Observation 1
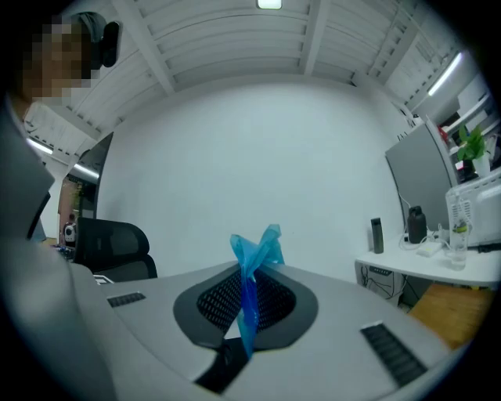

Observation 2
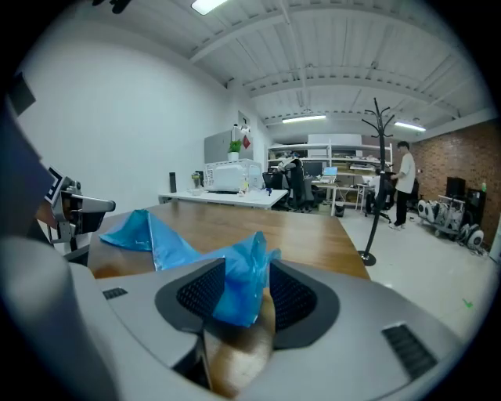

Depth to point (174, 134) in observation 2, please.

approx. 1.150 m

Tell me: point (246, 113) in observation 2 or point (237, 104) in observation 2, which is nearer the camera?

point (237, 104) in observation 2

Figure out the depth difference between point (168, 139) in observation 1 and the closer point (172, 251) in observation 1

approx. 0.196 m

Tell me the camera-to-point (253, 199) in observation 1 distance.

approx. 0.691 m

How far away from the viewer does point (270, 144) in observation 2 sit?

approx. 4.070 m

